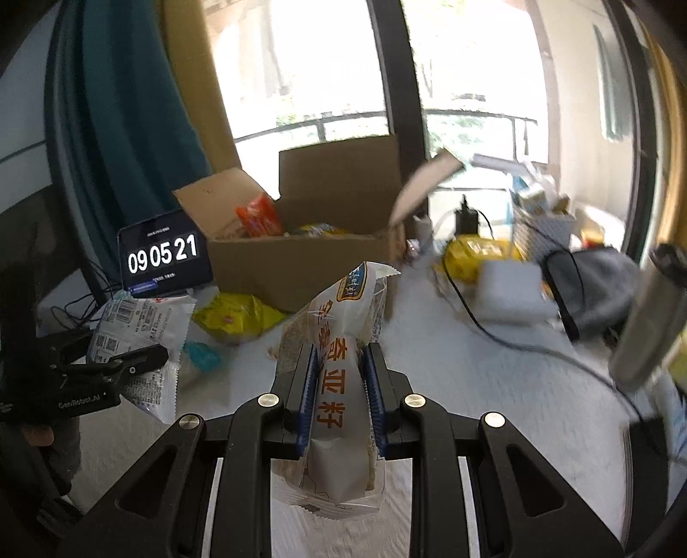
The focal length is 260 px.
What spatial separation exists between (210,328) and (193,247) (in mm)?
273

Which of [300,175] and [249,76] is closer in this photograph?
[300,175]

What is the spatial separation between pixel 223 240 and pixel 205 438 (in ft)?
1.101

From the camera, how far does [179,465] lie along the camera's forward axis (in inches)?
1.75

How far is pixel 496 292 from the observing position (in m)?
0.253

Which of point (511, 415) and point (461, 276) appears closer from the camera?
point (511, 415)

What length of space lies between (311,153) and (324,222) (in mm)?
153

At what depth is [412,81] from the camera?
391 millimetres

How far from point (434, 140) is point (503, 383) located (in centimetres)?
192.5

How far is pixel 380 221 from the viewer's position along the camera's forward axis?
511mm

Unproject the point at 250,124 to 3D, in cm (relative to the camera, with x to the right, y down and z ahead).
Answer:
(-68.5, -120.9, 169.8)

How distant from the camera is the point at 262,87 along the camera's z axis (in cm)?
100.1

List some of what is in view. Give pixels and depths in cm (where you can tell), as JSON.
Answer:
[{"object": "yellow bag", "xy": [236, 316], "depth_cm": 30.5}, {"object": "steel tumbler", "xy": [649, 318]}, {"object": "small teal packet", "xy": [202, 354], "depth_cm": 30.2}]

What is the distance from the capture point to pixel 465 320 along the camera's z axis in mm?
327

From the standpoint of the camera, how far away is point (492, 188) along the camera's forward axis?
1826 mm

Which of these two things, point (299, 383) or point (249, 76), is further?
point (249, 76)

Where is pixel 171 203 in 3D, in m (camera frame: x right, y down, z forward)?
(-0.382, -0.178, 0.497)

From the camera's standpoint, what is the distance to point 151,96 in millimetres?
323
